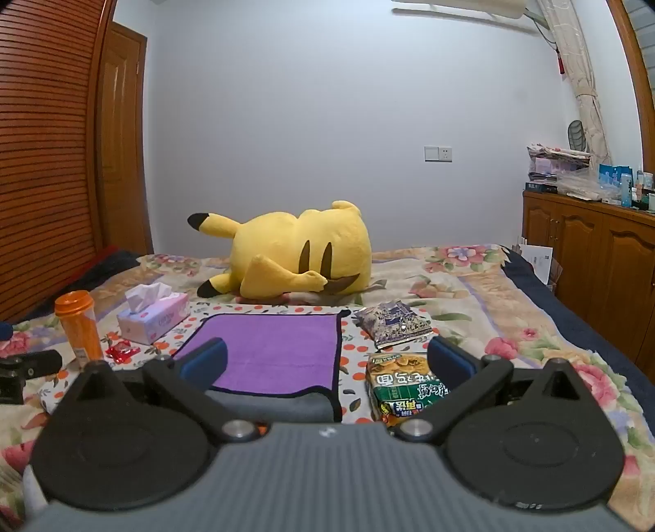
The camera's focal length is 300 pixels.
From the look of it, the towel at (274,348) is 504 mm from the camera.
Measured from the camera, the surface at (205,327) sits behind the green snack bag at (403,389) by 242 mm.
Relative to the camera, the surface at (450,98) sits at a depth of 1513 mm.
The surface at (446,225) is more remote from the camera than the surface at (457,402) by 1663 mm.
Behind the small red wrapper at (121,352), at a greater camera distance, sits the surface at (410,182), by 1231 mm.
